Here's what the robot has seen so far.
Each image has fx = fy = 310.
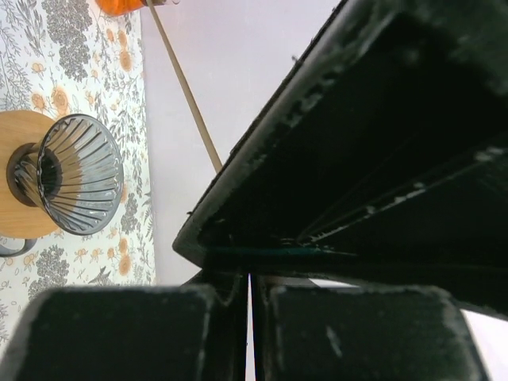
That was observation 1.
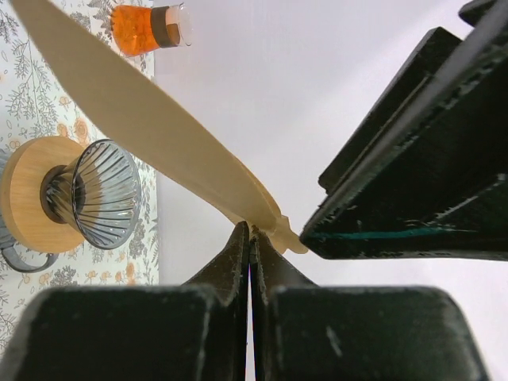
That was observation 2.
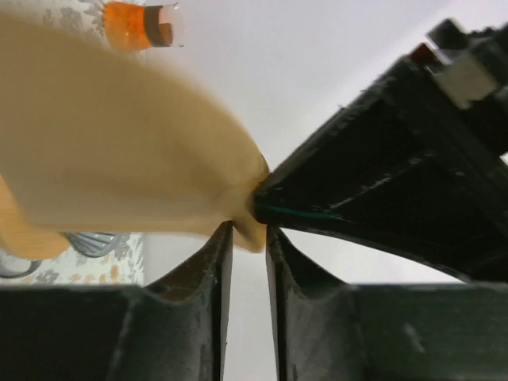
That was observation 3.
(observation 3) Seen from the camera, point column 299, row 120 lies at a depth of 27 inches.
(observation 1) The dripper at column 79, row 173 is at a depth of 13 inches.
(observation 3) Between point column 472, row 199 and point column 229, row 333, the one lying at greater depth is point column 229, row 333.
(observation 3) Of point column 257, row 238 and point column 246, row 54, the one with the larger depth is point column 246, row 54.
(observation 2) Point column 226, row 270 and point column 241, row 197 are 2 inches apart.
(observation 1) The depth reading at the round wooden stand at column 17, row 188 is 11 inches.
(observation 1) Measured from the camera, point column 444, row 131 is 2 inches away.
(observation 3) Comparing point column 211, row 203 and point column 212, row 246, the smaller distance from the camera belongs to point column 212, row 246.
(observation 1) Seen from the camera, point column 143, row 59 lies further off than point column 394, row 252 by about 24 inches.
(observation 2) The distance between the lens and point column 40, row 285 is 16 inches.
